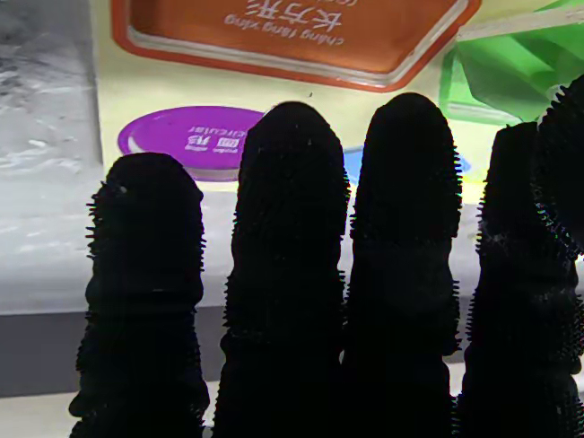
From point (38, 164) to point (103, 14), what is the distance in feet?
0.27

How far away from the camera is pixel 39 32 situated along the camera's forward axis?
0.10 metres

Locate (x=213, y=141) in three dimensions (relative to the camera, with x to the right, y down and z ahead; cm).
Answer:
(-2.1, -2.2, 14.1)

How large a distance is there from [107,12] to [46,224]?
0.490 feet

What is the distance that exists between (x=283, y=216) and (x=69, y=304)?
0.37 meters

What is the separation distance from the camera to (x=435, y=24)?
0.09 m

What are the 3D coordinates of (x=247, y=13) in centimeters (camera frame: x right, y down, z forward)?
(-0.8, -3.8, 9.1)

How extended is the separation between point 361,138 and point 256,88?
40 mm

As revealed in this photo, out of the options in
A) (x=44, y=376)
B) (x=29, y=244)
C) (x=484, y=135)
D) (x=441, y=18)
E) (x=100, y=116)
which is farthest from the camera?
(x=44, y=376)

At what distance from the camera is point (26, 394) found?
431 mm

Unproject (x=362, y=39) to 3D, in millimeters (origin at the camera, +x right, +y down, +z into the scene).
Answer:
(15, -37, 98)

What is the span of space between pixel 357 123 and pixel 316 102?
17 mm

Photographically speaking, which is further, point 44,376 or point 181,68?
point 44,376

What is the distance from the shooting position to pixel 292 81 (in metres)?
0.11

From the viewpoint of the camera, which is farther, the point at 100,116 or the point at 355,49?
the point at 100,116

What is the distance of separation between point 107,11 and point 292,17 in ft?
0.10

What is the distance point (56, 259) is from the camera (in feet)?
0.91

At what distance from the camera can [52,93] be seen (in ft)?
0.40

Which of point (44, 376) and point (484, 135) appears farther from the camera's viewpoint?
point (44, 376)

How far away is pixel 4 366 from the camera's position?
1.406 ft

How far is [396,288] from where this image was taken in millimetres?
92

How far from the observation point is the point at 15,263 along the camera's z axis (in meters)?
0.28

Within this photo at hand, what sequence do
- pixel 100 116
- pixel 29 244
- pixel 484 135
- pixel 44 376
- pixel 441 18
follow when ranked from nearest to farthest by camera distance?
pixel 441 18 < pixel 100 116 < pixel 484 135 < pixel 29 244 < pixel 44 376
